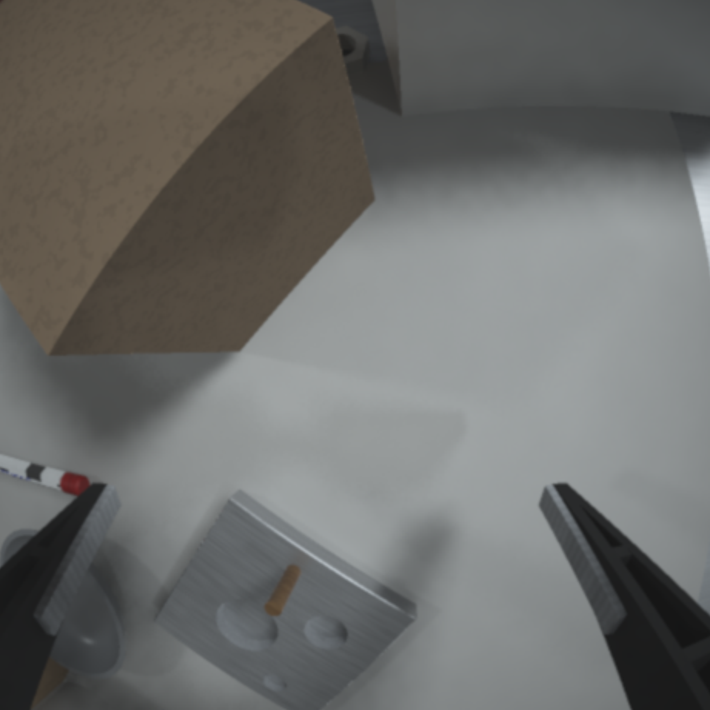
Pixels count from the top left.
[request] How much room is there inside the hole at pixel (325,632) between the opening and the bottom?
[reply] 0.8 centimetres
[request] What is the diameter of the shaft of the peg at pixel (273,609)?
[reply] 0.6 centimetres
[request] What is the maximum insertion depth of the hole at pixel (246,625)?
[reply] 0.7 centimetres
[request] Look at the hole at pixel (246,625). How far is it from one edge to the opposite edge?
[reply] 2.6 centimetres
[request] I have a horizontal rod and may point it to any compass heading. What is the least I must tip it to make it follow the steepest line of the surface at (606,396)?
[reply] 0°
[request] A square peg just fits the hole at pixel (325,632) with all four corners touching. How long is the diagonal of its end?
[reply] 1.6 centimetres
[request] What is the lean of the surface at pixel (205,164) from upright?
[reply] 0°
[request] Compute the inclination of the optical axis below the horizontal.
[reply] 84°
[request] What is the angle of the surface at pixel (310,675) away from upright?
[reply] 90°
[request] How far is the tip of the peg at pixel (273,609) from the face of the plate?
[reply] 2.5 centimetres
